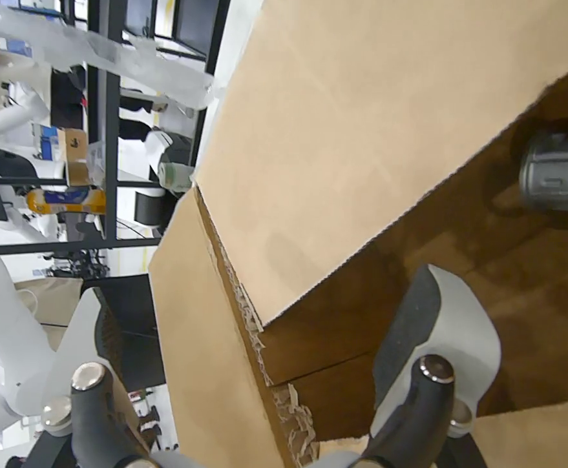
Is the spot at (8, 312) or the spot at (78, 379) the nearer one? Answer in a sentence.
Pretty sure it's the spot at (78, 379).

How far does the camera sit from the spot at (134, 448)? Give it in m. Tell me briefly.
Somewhere near 0.061m.

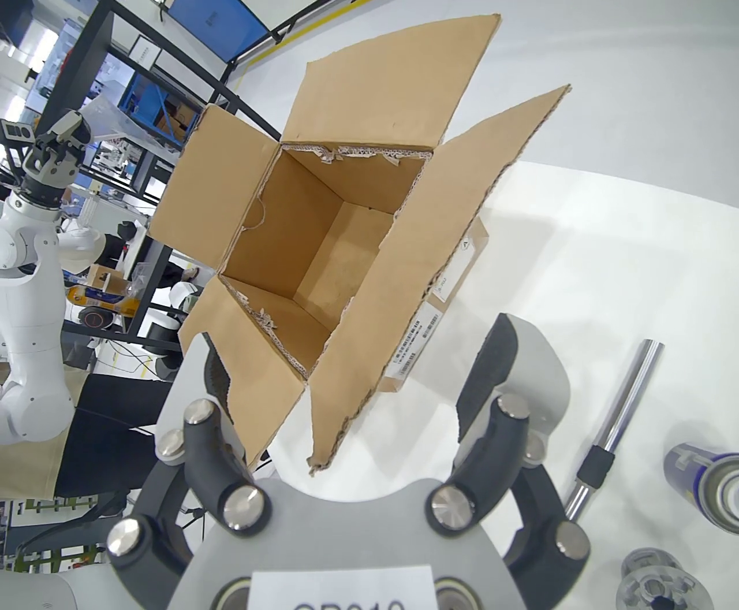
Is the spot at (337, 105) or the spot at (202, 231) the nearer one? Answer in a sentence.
Pretty sure it's the spot at (337, 105).

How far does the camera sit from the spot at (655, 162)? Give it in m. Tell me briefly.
Somewhere near 0.697m.

